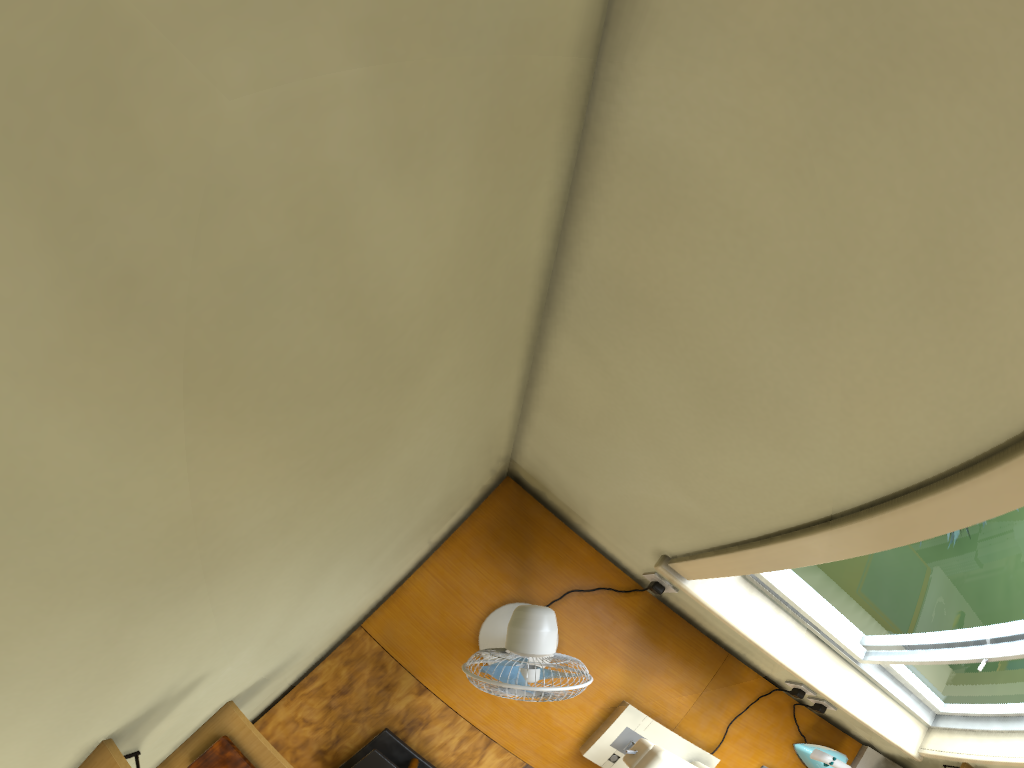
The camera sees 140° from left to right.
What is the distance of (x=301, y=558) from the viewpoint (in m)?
0.401

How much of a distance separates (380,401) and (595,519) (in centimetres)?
75.2

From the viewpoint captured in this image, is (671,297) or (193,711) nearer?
(671,297)

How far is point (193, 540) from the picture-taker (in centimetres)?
22.3

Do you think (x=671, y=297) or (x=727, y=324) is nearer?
(x=727, y=324)

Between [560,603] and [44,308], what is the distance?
1.164 metres

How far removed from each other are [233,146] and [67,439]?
0.474 ft

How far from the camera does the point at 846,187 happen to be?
17.8 cm

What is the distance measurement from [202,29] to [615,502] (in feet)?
2.788

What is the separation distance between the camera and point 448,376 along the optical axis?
0.417m

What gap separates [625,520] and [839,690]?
2.610 ft

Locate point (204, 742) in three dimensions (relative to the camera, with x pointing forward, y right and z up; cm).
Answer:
(43.7, -60.0, -69.9)

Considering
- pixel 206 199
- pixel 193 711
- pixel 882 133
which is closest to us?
pixel 206 199

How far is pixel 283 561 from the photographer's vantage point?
367 millimetres

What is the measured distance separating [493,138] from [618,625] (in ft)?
3.810

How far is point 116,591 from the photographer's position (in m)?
0.168

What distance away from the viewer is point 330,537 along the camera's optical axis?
434 mm

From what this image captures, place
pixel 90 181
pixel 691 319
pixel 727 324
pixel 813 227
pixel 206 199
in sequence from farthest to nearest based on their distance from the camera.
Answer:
pixel 691 319, pixel 727 324, pixel 813 227, pixel 206 199, pixel 90 181

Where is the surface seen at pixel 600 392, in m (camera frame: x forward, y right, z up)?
(0.554, 0.119, -0.011)

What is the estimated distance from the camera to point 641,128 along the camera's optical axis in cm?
25.7

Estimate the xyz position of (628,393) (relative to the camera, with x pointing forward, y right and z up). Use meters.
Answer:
(0.509, 0.145, -0.012)

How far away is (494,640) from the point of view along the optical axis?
94.1 centimetres

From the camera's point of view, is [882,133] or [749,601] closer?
[882,133]
